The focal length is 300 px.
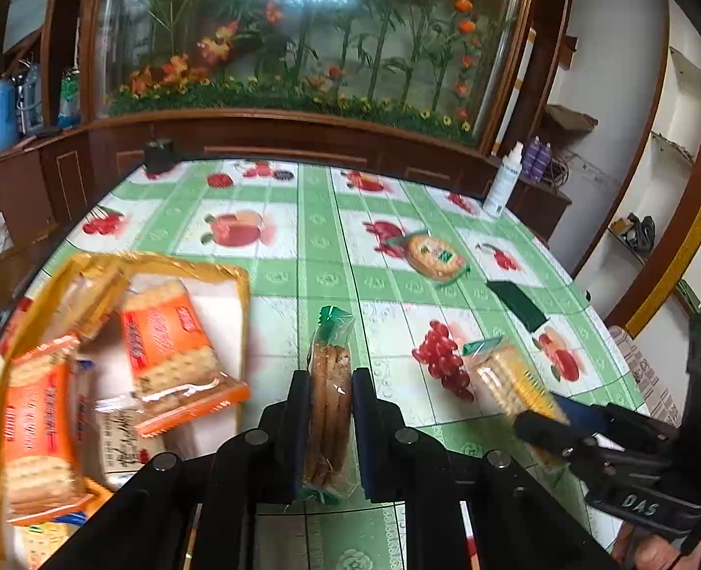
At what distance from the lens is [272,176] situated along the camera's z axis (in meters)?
0.491

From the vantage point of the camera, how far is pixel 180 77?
836 mm

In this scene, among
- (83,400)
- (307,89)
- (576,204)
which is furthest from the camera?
(576,204)

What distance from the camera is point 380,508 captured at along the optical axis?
161 millimetres

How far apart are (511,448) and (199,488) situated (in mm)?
252

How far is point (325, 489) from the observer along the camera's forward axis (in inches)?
3.79

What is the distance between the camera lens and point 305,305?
28.6 centimetres

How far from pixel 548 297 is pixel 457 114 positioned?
113.5 cm

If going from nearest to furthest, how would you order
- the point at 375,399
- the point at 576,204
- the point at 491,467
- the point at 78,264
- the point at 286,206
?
1. the point at 491,467
2. the point at 375,399
3. the point at 78,264
4. the point at 286,206
5. the point at 576,204

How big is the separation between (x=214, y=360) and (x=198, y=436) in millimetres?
55

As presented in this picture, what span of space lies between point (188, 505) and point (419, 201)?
560 millimetres

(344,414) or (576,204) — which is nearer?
(344,414)

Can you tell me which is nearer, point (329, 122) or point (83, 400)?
point (83, 400)

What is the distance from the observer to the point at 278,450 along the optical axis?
75mm

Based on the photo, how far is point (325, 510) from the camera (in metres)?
0.154

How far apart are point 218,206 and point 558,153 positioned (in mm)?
1738

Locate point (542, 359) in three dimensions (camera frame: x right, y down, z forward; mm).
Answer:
(232, 85, 304)

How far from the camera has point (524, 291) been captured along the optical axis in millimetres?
408

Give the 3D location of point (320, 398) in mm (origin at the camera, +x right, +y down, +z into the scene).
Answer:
(-12, 44, 113)

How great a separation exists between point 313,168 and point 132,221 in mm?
338

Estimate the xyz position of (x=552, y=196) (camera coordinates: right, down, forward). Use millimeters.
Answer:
(1058, -470, 1290)

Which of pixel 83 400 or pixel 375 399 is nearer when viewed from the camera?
pixel 375 399

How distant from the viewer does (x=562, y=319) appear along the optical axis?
1.258 ft
